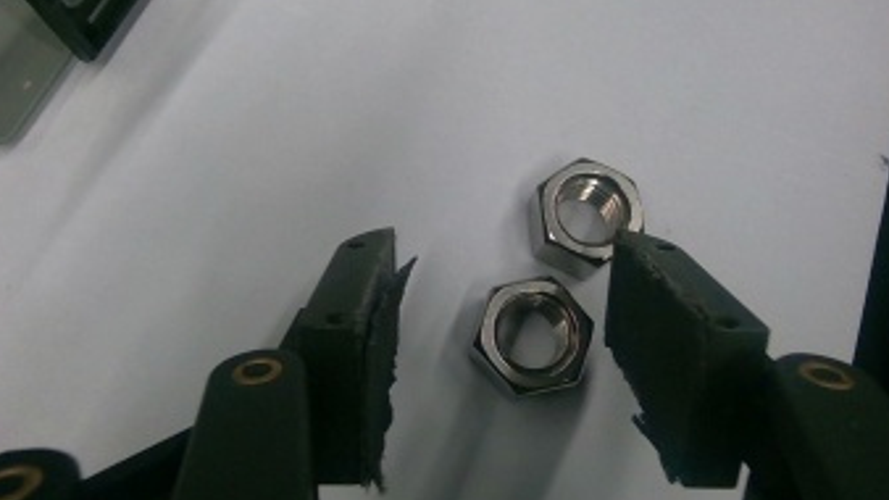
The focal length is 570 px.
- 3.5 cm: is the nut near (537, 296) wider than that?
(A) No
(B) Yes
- A
